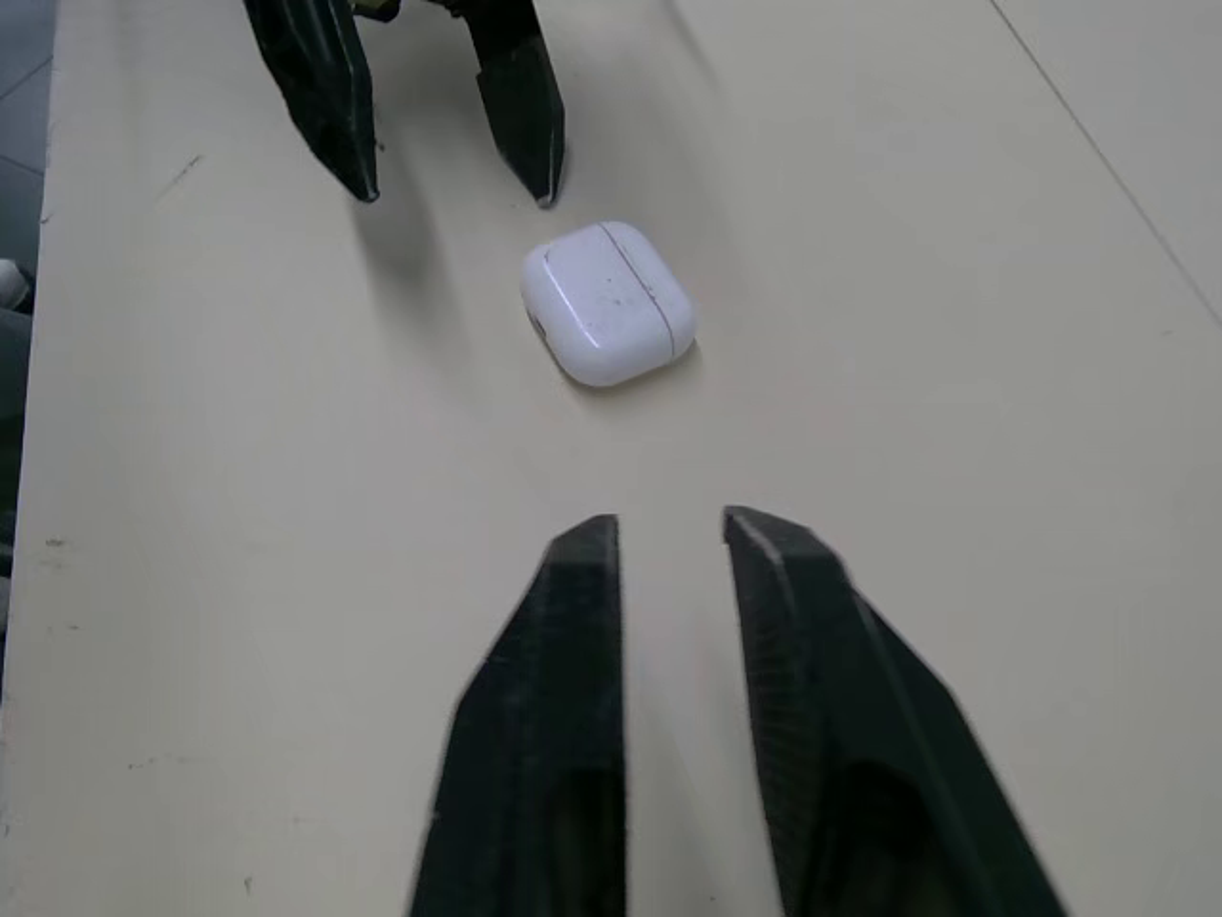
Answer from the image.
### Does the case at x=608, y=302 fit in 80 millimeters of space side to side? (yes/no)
yes

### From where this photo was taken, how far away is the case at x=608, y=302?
8 inches

